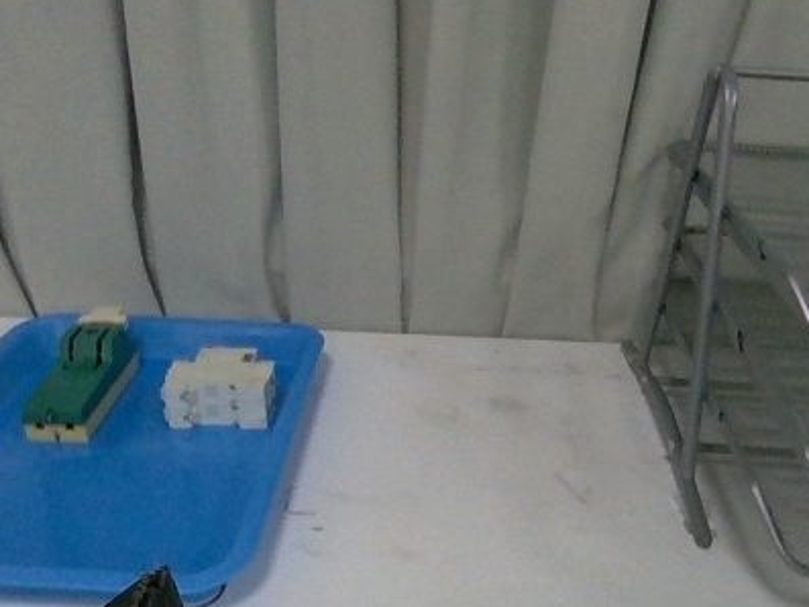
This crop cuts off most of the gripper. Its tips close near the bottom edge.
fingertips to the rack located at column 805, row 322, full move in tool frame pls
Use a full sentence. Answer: Go 181 millimeters to the right, 93 millimeters down and 291 millimeters forward.
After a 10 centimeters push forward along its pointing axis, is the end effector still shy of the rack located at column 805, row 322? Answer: yes
